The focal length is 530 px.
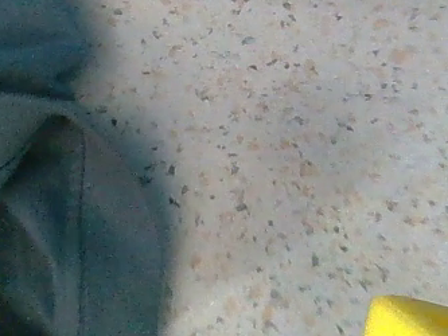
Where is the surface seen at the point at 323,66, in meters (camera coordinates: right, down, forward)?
(0.028, -0.030, 0.156)

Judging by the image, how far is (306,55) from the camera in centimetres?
15.6

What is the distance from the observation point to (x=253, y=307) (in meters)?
0.166

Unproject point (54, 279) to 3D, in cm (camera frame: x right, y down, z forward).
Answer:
(-5.1, 3.3, 15.5)

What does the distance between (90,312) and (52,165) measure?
4.6 cm

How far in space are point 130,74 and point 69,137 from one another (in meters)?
0.028

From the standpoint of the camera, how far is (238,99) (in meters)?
0.160

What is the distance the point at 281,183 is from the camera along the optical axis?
0.161 m

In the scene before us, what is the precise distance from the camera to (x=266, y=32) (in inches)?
6.18

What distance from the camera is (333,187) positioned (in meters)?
0.159

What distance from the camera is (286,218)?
6.37 inches

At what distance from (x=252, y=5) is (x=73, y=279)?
0.098m

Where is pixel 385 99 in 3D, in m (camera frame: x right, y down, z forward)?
(0.045, -0.020, 0.155)

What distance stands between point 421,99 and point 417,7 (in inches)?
1.00

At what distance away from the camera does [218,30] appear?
159 millimetres

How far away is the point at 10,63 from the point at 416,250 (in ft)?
0.412

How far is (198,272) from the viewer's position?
0.167m

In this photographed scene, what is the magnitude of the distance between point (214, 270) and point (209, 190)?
25mm
